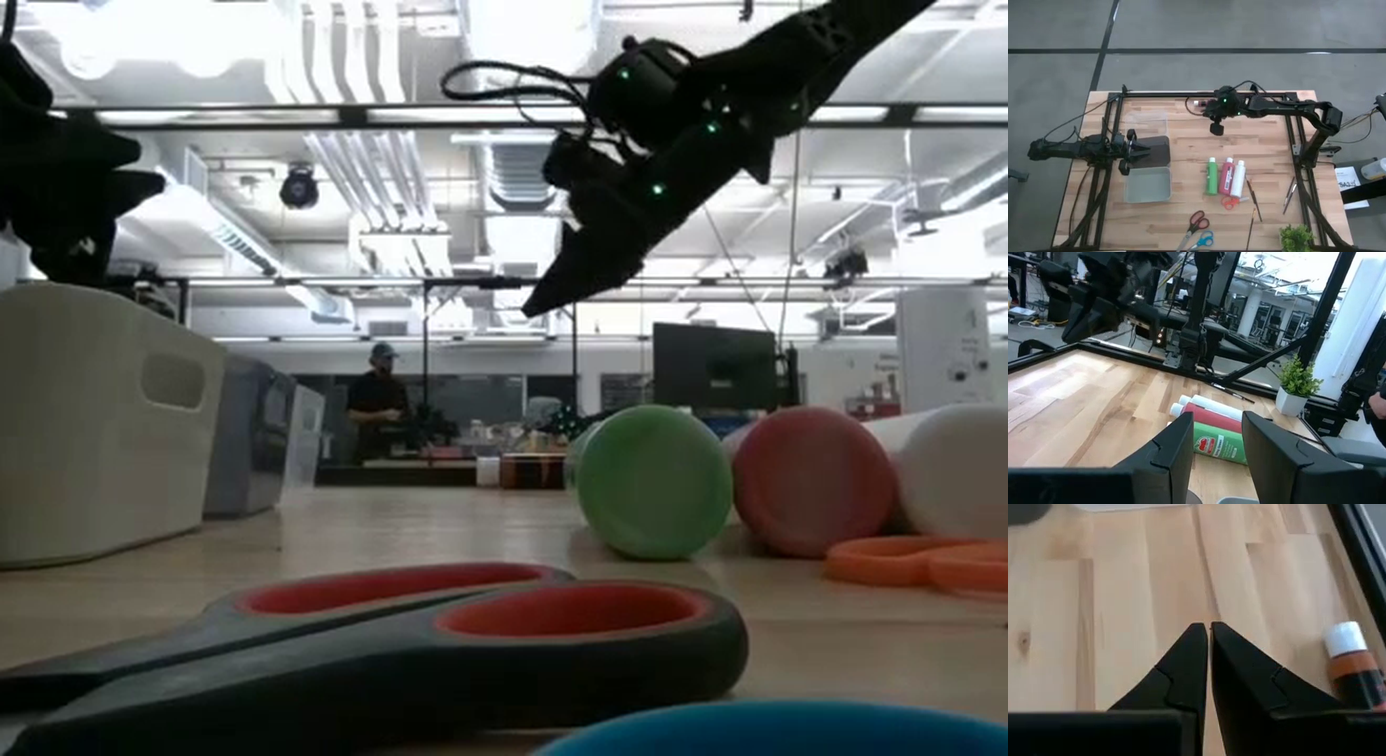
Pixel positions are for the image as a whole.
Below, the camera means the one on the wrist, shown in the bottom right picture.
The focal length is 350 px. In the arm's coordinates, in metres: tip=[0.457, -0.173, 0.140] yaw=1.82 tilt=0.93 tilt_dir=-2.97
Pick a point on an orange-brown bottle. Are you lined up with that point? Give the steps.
Orange-brown bottle: pixel (1354, 668)
Going straight down, the gripper lands at: (1175, 726)
Offset right in the image ≈ 0.120 m
Offset up in the image ≈ 0.034 m
Image right, in the arm's axes = (cos(yaw), sin(yaw)) = (cos(1.82), sin(1.82)) = (-0.247, 0.969)
Image up, in the arm's axes = (-sin(yaw), cos(yaw)) = (-0.969, -0.247)
Move = offset right · image right + offset up · image up = 0.120 · (-0.247, 0.969) + 0.034 · (-0.969, -0.247) = (-0.063, 0.108) m
Target = tip + move = (0.457, -0.173) + (-0.063, 0.108) = (0.394, -0.065) m
Distance to move = √((-0.063)² + 0.108²) = 0.125 m
Lined up (within 0.02 m)? 0.125 ≥ 0.02, so no
